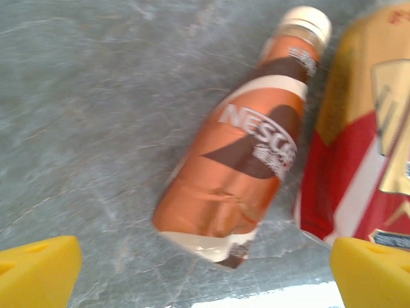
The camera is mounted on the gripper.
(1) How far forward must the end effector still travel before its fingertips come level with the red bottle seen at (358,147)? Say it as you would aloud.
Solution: two inches
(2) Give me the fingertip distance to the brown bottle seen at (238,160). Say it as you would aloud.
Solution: two inches
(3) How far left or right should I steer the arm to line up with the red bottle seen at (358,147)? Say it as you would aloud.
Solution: three inches to the right
